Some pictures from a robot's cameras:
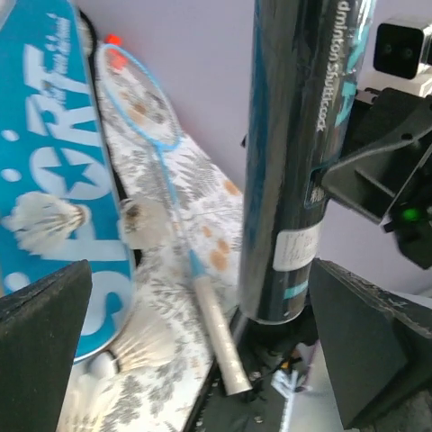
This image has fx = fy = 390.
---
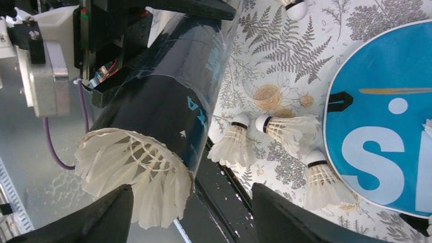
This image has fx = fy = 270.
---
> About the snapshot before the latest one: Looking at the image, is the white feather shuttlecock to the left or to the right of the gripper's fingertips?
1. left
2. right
1. left
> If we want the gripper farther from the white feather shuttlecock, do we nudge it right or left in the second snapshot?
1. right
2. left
2. left
